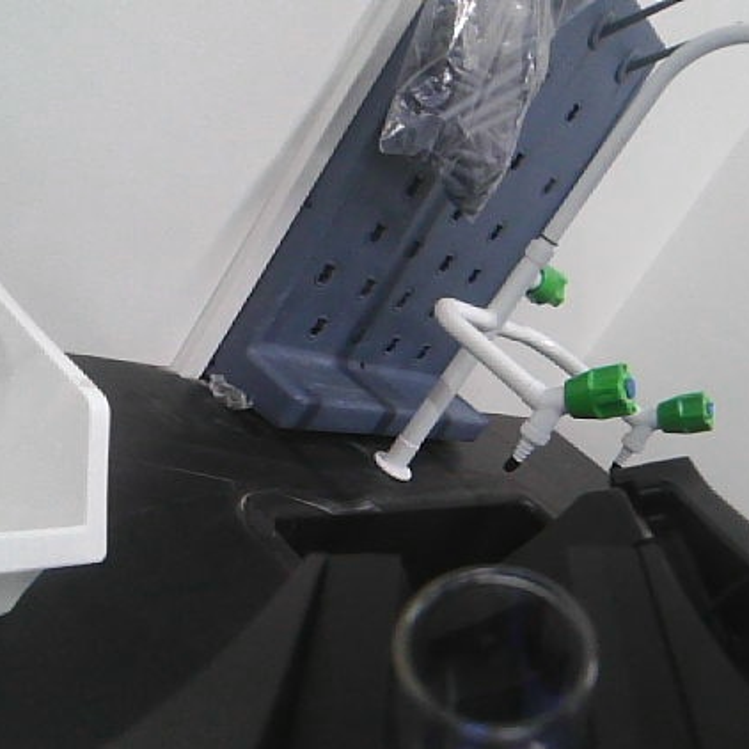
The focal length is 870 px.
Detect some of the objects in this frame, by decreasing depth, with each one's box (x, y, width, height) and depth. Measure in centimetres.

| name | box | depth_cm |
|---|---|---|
| blue plastic object | [208, 0, 452, 435] | 91.3 |
| black sink | [275, 499, 275, 88] | 84.0 |
| clear plastic bag | [380, 0, 211, 217] | 73.6 |
| white lab faucet | [435, 298, 204, 172] | 66.6 |

